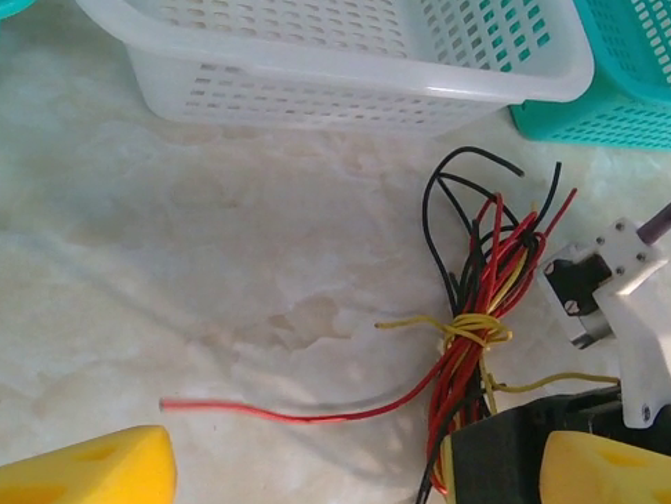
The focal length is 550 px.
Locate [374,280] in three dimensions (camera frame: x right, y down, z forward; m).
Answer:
(0.023, 0.017, 0.316)

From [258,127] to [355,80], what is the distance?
0.369 feet

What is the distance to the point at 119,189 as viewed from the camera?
11.05 inches

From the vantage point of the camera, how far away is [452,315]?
324 millimetres

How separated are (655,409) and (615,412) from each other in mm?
13

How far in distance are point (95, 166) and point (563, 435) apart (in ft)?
0.858

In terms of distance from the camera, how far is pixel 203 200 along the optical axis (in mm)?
295

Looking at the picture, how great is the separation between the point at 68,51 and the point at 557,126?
313mm

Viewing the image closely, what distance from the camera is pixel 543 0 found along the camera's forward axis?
1.036 ft

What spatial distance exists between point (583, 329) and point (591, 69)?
15.8cm

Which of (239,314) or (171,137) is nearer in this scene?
(239,314)

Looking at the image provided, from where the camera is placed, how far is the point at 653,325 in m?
0.196

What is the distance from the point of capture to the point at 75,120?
11.25 inches

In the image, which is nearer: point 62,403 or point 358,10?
point 62,403

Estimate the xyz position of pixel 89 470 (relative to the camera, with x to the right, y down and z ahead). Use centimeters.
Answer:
(-3.4, 3.0, 7.5)

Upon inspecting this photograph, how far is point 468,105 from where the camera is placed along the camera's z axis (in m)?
0.301

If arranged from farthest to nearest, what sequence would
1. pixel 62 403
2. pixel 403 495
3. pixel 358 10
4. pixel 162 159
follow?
pixel 358 10
pixel 162 159
pixel 403 495
pixel 62 403

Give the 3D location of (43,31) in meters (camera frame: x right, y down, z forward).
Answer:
(-0.158, -0.120, 0.298)

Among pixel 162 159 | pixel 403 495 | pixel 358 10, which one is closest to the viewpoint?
pixel 403 495

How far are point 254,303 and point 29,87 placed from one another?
0.526 feet

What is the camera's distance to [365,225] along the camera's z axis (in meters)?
0.328

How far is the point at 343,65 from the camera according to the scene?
226 millimetres

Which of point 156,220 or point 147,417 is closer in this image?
point 147,417
